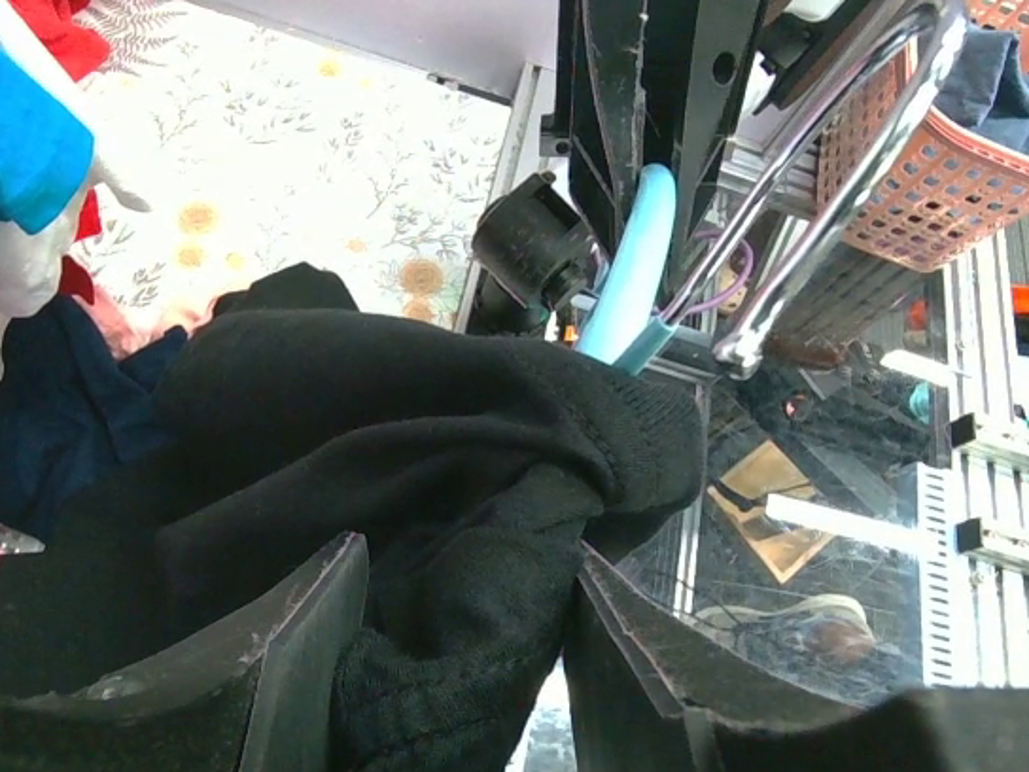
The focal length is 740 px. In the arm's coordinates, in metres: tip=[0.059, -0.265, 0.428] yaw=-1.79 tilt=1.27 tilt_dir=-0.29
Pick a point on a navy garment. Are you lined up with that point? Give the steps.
Navy garment: at (72, 411)
Where the gripper would land if it went straight down: (452, 541)
Error right in the picture ≈ -0.190 m
Error up in the picture ≈ 0.174 m
Picture right, in the arm's axes = (cos(yaw), sin(yaw)) = (cos(-1.79), sin(-1.79)) = (-0.217, -0.976)
Picture up, in the arm's axes = (-sin(yaw), cos(yaw)) = (0.976, -0.217)
Move = error right × picture right + error up × picture up = -0.190 × (-0.217, -0.976) + 0.174 × (0.976, -0.217) = (0.211, 0.148) m
Target = tip + move = (0.059, -0.265) + (0.211, 0.148) = (0.270, -0.117) m
Length of the move = √(0.211² + 0.148²) = 0.258 m
Lined up (within 0.02 m)? 0.258 ≥ 0.02, so no
